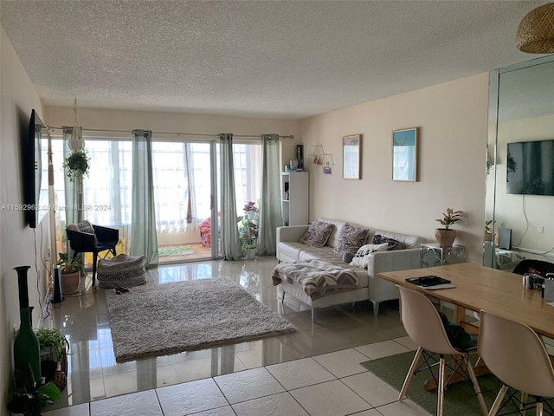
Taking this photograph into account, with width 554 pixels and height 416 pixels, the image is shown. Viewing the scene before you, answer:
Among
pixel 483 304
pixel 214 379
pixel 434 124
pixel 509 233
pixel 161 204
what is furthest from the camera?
pixel 161 204

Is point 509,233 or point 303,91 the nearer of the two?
point 509,233

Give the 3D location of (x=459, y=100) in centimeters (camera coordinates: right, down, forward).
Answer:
(194, -115, 440)

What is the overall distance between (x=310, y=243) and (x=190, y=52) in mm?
3737

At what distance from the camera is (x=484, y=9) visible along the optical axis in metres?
2.58

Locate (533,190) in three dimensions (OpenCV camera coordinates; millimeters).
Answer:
(2358, -163, 3795)

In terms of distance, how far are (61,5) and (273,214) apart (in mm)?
5484

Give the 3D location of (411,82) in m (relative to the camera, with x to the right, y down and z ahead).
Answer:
(1.49, -1.38, 4.57)

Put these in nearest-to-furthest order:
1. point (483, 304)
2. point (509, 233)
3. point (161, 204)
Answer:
point (483, 304)
point (509, 233)
point (161, 204)

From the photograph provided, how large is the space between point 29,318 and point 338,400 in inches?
82.3

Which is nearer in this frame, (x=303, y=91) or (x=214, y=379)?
(x=214, y=379)

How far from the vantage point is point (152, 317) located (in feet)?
14.3

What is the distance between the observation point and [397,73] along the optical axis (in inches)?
163

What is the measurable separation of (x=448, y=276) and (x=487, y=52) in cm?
193

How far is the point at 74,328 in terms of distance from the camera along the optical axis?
13.7ft

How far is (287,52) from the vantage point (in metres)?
3.41

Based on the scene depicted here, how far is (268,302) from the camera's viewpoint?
491 cm

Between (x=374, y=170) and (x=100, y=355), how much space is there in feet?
13.3

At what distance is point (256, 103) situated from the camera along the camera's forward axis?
19.3 feet

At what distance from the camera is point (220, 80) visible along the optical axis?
14.4 ft

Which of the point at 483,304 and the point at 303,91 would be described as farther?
the point at 303,91

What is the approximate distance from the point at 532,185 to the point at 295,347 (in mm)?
2621

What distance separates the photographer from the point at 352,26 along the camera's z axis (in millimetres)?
2828
